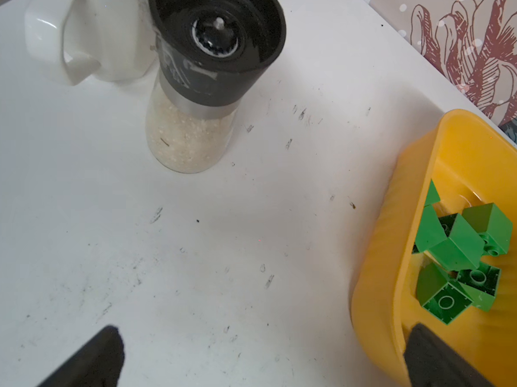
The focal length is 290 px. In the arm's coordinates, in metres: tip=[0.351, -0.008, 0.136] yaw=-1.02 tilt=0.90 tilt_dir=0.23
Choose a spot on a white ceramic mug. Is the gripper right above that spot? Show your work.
White ceramic mug: pixel (92, 4)
Spot straight below the gripper: (192, 315)
Error right in the image ≈ -0.079 m
Error up in the image ≈ 0.145 m
Image right, in the arm's axes = (cos(yaw), sin(yaw)) = (cos(-1.02), sin(-1.02)) = (0.523, -0.852)
Image up, in the arm's axes = (-sin(yaw), cos(yaw)) = (0.852, 0.523)
Move = error right × image right + error up × image up = -0.079 × (0.523, -0.852) + 0.145 × (0.852, 0.523) = (0.082, 0.143) m
Goal = tip + move = (0.351, -0.008) + (0.082, 0.143) = (0.433, 0.135) m
Distance to move = √(0.082² + 0.143²) = 0.165 m
Lined up (within 0.02 m)? 0.165 ≥ 0.02, so no
